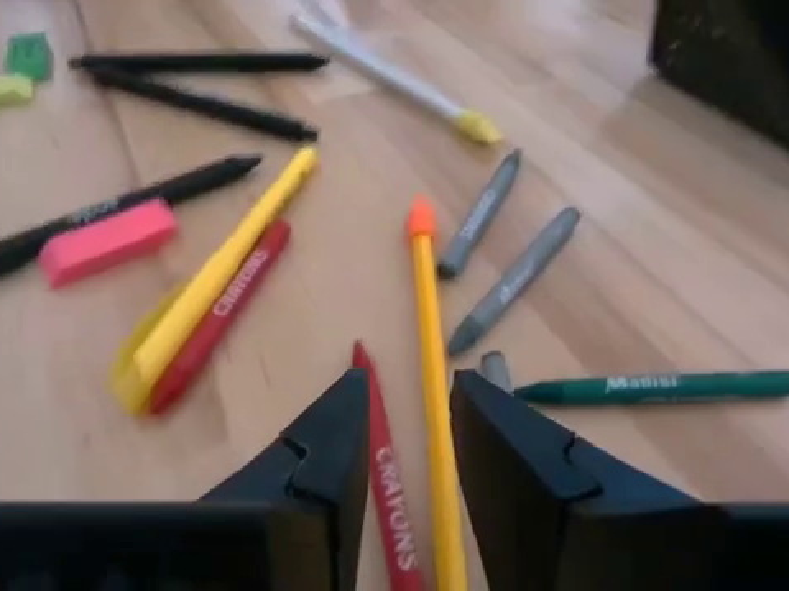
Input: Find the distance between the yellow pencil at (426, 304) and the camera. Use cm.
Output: Depth: 18.1 centimeters.
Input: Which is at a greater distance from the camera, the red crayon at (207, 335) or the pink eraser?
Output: The pink eraser is farther.
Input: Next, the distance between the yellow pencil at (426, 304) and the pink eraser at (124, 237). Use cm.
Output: They're about 11.6 centimeters apart.
